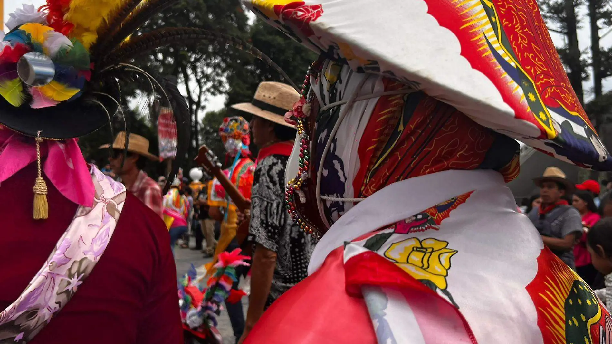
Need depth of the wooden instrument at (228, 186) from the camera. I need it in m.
3.750 m
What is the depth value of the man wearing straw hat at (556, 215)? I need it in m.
4.502 m
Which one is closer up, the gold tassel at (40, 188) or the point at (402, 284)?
the point at (402, 284)
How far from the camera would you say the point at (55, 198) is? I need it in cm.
188.1 cm
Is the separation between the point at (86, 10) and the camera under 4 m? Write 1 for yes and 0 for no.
1
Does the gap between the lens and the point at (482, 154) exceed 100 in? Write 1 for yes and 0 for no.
0
